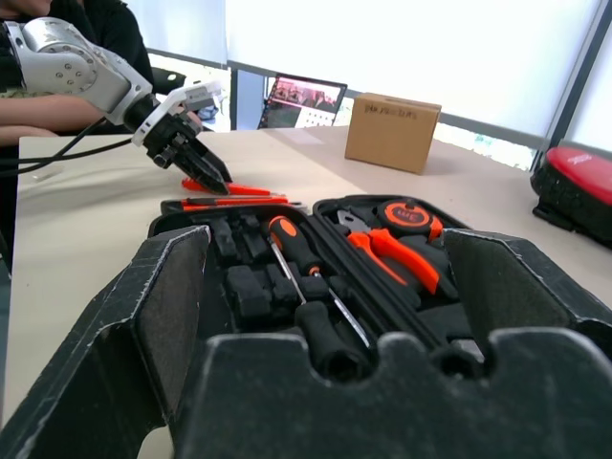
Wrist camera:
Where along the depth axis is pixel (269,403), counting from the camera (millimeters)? roughly 42 mm
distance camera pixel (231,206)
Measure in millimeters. roughly 357 mm
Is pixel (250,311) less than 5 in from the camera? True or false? false
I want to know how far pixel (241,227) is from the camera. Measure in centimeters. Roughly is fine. roughly 35 cm
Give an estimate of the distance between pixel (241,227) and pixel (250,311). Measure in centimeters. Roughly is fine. roughly 12 cm
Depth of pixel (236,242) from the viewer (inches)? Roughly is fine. roughly 13 in
